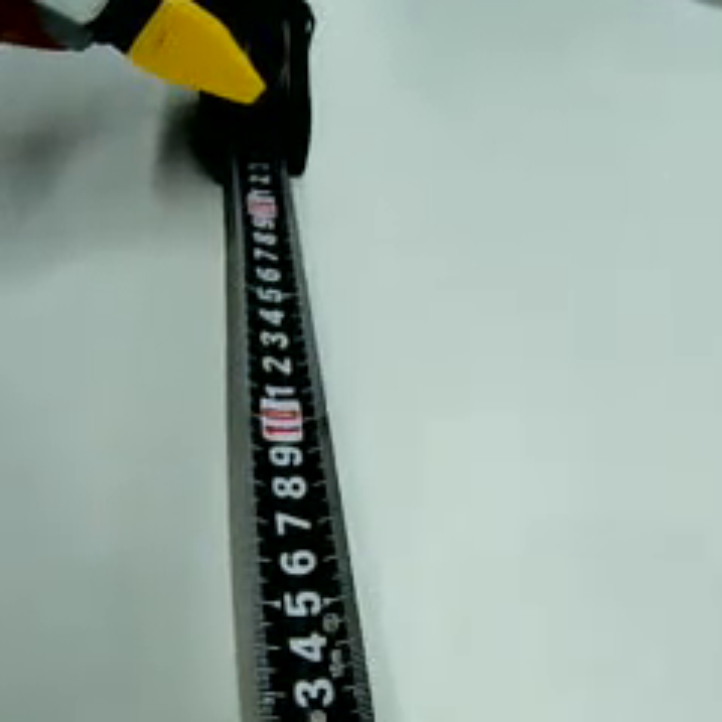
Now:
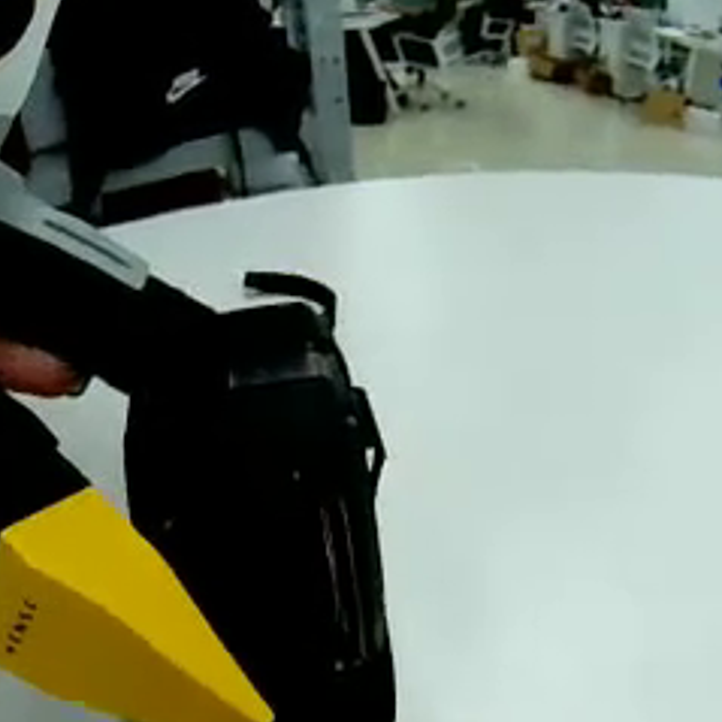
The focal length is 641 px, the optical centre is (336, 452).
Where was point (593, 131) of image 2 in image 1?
out of view
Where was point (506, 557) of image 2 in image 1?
[390, 118]
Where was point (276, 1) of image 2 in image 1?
out of view
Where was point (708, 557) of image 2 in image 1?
[523, 132]
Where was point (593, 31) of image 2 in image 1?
out of view
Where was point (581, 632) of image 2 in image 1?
[432, 147]
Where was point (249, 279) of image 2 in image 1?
hidden
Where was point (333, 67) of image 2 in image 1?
out of view
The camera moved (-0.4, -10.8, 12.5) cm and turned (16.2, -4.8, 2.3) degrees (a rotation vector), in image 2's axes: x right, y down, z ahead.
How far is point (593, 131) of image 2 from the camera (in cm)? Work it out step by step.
Same point in image 1: out of view, so can't triangulate
Depth by eye ≈ 307.1 cm
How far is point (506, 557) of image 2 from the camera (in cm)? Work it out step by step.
Same point in image 1: (390, 118)
Lens distortion: too large to triangulate
Depth by eye ≈ 18.0 cm
